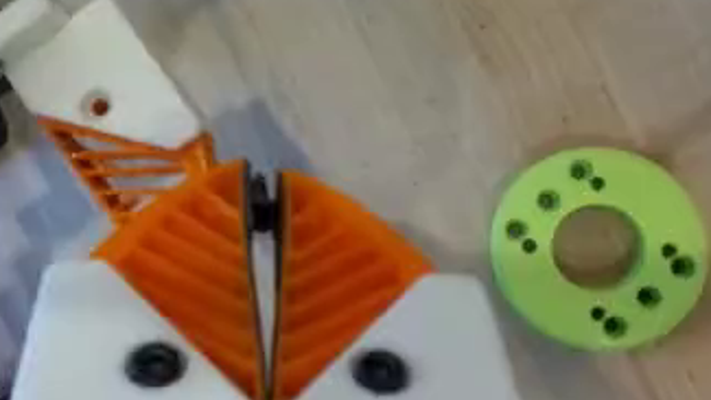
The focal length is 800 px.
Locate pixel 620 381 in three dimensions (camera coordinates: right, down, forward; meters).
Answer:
(0.117, 0.081, 0.382)

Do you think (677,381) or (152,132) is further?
(677,381)

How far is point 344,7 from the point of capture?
399mm

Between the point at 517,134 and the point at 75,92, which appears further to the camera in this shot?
the point at 517,134

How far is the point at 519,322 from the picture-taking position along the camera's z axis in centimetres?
38.7

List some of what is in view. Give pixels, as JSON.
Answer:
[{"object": "thin black screw", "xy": [259, 213]}]

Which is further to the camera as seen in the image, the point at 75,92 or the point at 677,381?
the point at 677,381

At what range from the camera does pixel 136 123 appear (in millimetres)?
230

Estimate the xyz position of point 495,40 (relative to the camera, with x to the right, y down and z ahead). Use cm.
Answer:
(6.6, -7.7, 39.0)

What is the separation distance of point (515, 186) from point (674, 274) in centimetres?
7.6

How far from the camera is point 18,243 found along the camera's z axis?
1.370 feet

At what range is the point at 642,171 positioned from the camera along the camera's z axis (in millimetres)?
365

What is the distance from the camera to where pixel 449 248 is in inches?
15.41

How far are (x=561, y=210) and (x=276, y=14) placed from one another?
0.167m

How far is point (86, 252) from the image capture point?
0.413m

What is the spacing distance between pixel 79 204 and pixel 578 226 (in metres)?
0.249

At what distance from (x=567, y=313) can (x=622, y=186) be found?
60 millimetres

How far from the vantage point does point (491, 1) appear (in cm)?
39.1
